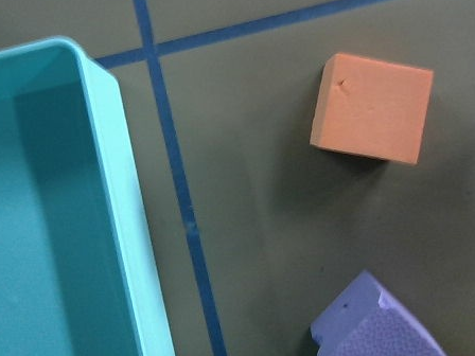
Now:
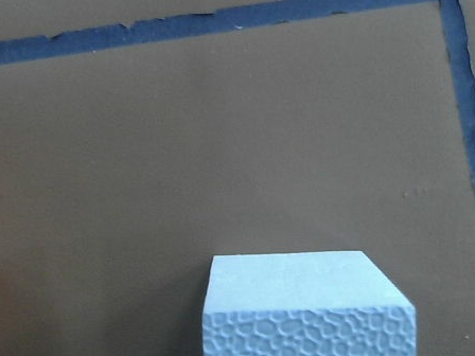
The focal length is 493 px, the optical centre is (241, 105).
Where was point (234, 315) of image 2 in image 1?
out of view
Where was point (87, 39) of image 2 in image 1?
out of view
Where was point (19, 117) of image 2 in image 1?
[442, 17]
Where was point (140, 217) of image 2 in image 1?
out of view
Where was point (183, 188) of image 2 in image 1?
out of view
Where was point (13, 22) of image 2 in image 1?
out of view
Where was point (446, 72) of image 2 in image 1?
out of view
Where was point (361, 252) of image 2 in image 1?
out of view
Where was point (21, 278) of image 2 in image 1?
[453, 103]
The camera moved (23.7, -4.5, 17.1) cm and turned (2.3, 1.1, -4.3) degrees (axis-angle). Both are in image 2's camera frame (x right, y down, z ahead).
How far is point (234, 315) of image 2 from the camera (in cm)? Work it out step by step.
Same point in image 1: out of view, so can't triangulate
Depth by eye ≈ 13.6 cm
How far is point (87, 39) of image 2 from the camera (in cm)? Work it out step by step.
Same point in image 1: out of view, so can't triangulate
Depth by eye ≈ 20.4 cm
